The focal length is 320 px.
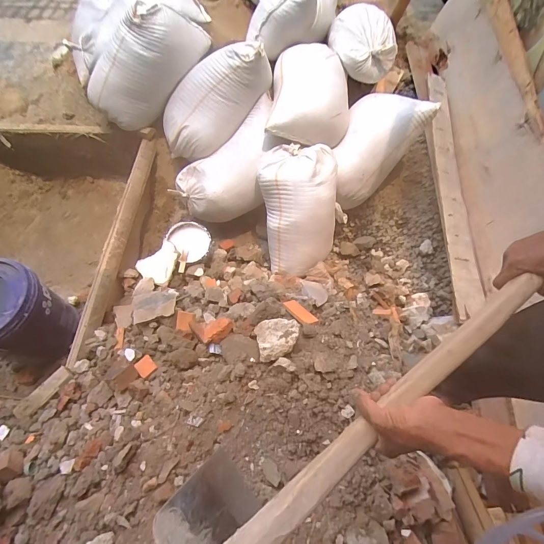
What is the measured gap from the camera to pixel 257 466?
734 mm

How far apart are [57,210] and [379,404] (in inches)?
66.32

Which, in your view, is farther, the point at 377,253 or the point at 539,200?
the point at 377,253

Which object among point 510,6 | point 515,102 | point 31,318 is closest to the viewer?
point 31,318

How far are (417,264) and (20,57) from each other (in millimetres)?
2723

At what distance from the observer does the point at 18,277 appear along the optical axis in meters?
1.036

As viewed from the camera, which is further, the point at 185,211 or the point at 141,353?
the point at 185,211

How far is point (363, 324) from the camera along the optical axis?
1028 millimetres

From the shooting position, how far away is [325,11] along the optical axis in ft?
4.194

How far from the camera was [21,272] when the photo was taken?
1041 mm

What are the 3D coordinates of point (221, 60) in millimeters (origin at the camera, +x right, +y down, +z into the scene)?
(-184, -766, 1174)

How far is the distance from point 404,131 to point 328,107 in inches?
12.66

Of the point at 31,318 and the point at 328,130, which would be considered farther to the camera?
the point at 328,130

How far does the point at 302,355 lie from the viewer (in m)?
0.830

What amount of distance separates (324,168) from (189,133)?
55.6 cm

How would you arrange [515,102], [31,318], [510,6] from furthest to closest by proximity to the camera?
[510,6] → [515,102] → [31,318]

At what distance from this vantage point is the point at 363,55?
1.279 meters

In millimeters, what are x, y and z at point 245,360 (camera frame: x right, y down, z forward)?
(-68, 230, 835)

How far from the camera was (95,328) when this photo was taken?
40.44 inches

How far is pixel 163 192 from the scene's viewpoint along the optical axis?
4.848ft

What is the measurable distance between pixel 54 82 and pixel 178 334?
1734 millimetres

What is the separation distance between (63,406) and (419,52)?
7.180 ft

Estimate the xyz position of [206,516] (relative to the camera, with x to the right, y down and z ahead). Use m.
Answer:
(-0.104, 0.389, 0.515)
